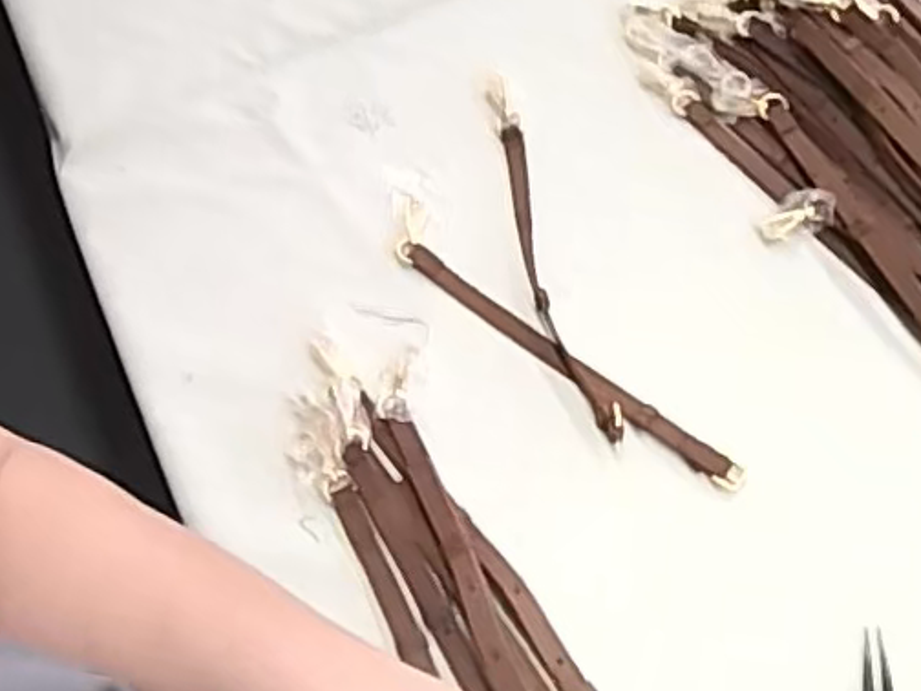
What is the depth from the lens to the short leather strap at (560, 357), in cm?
77.7
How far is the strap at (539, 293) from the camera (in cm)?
81.0
